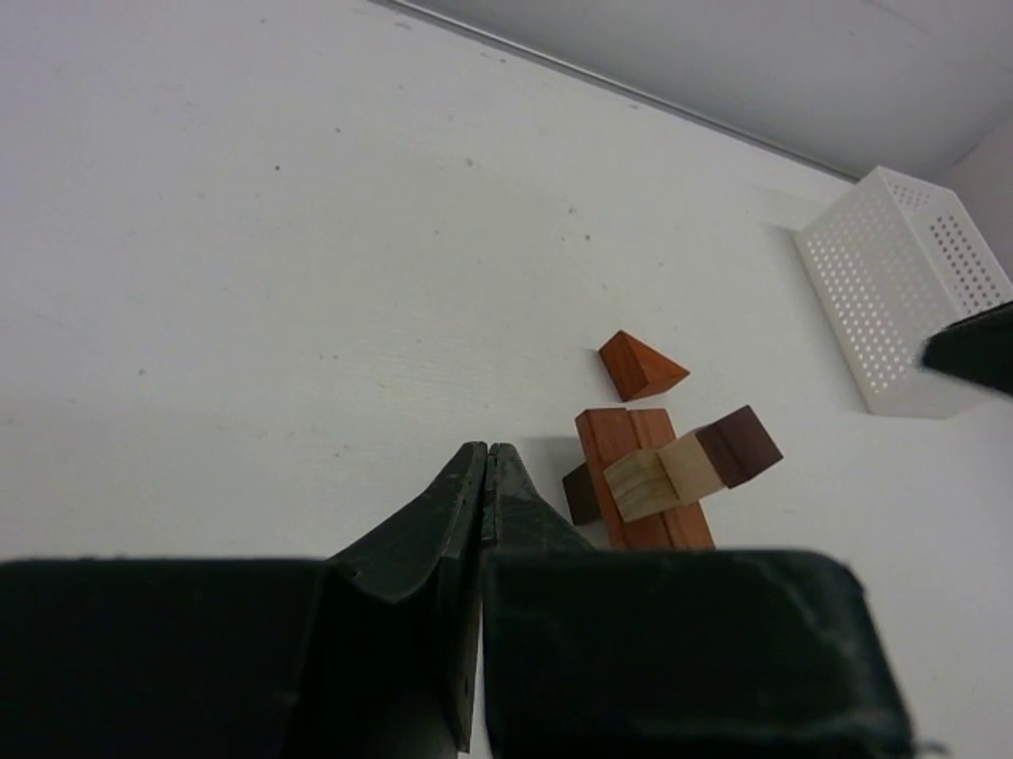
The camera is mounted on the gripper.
### Determine whether the pale tan block at (638, 481) is narrower than 6 centimetres.
Yes

### How far would I have to move to get from the reddish-brown block at (641, 372) to the pale tan block at (638, 481) in a straight line? No need to be exact. Say it as you would aloud.
Eleven centimetres

### Am I right that the reddish-brown block at (641, 372) is wider than 2 centimetres?
Yes

